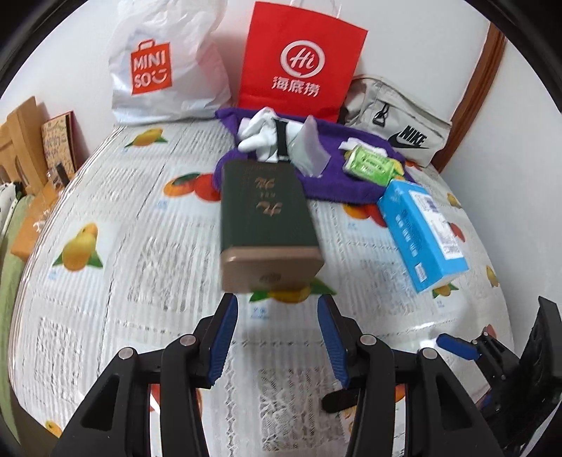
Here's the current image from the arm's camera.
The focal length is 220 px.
The range from the camera to the point at (145, 123) is 0.330 m.
Depth-wise, of the red paper bag seen at (302, 60) and the blue box seen at (422, 229), the nearer is the blue box.
In this image, the depth of the green tissue pack seen at (371, 165) is roughly 0.298 m.
The depth of the dark green box seen at (265, 218) is 0.170 m.
The scene depth at the point at (172, 276) is 0.187 m.
The point at (226, 315) lies at roughly 0.099 m from the camera.
Between the purple towel seen at (337, 183) and the point at (228, 135), the more distant from the lens is the point at (228, 135).
